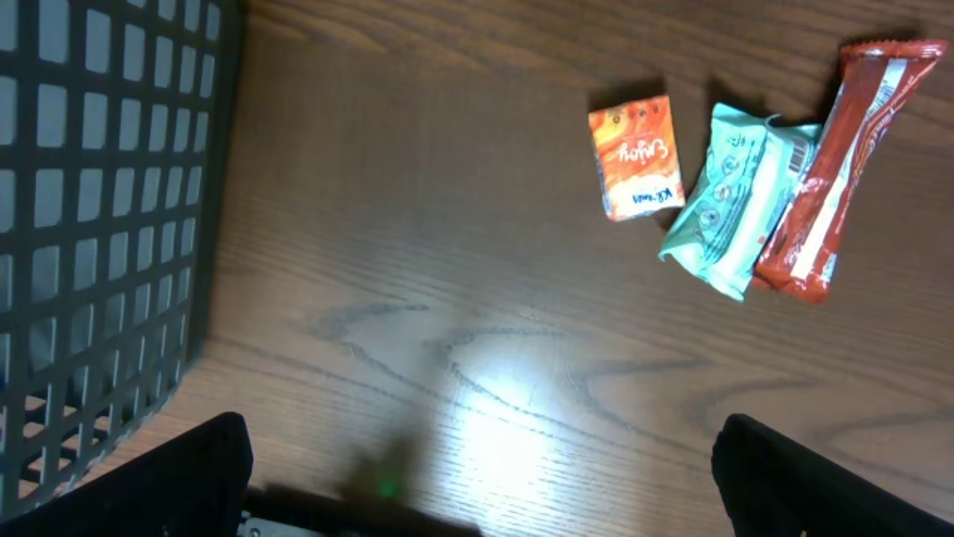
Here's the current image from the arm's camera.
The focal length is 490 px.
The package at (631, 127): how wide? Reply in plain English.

The real width of the package at (631, 127) is roughly 50 millimetres.

